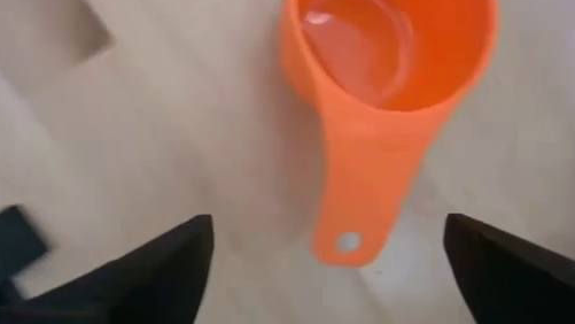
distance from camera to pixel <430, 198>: 203mm
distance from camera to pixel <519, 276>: 76mm
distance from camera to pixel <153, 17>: 176mm
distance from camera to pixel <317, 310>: 188mm
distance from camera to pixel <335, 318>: 190mm
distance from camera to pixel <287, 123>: 188mm
